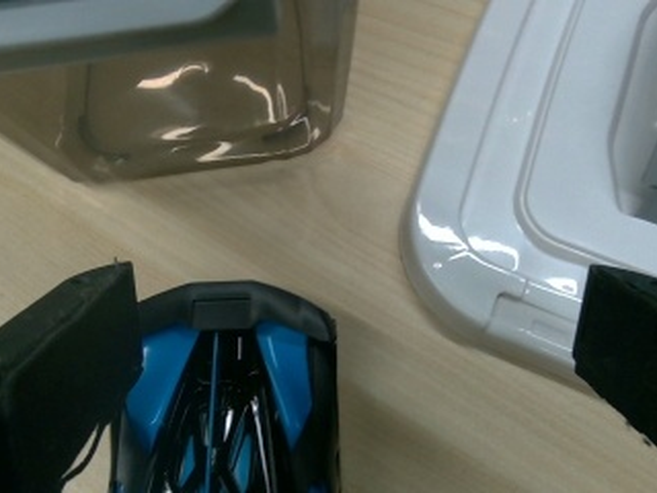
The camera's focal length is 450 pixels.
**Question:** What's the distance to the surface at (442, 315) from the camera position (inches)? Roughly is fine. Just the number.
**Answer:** 6

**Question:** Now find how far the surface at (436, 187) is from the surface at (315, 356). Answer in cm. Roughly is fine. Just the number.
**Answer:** 8

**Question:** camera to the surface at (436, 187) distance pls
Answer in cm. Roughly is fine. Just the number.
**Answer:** 16

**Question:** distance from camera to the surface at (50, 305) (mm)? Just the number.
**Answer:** 67

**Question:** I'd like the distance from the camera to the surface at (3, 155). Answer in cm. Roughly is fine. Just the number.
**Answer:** 19

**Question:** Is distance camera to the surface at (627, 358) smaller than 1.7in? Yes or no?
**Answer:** no

